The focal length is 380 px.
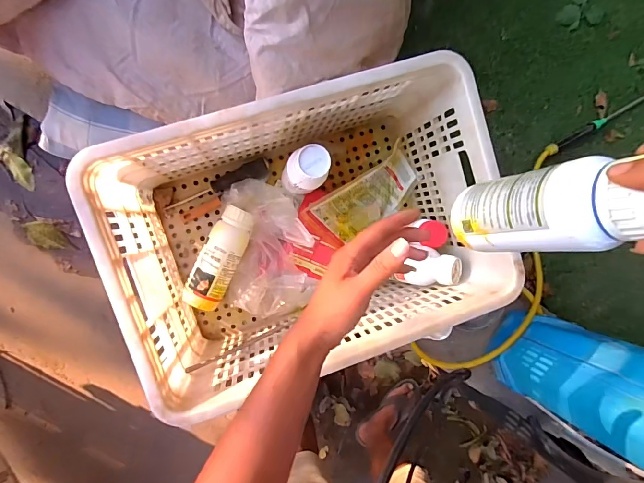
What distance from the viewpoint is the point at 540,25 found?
88.1 centimetres

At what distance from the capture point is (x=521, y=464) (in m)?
1.39

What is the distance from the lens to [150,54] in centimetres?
53.0

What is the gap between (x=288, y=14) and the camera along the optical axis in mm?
494

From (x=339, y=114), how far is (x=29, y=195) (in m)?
1.01

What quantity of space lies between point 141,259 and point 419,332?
42.0 centimetres

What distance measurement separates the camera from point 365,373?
4.096 ft

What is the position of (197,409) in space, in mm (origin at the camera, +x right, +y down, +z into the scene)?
(-160, 215, 486)

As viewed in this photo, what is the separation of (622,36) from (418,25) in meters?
0.50

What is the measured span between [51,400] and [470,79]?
1361 mm

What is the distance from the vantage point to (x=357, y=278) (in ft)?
1.08

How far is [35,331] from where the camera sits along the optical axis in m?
1.13

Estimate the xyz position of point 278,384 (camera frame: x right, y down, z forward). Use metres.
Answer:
(-0.038, 0.125, 0.333)

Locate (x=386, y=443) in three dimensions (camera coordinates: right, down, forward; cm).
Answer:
(18.0, 56.4, 105.9)

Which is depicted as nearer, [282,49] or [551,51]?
[282,49]

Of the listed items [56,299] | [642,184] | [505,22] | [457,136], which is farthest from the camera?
[56,299]

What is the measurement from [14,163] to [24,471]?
0.87 m

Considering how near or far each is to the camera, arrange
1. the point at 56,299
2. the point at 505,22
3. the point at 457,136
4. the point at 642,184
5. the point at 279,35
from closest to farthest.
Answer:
the point at 642,184
the point at 279,35
the point at 457,136
the point at 505,22
the point at 56,299

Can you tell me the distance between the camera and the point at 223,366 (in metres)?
0.60

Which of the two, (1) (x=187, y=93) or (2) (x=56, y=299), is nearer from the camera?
(1) (x=187, y=93)

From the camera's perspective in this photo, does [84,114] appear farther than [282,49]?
Yes

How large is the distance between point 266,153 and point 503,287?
47.4 centimetres

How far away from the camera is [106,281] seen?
44.7 cm
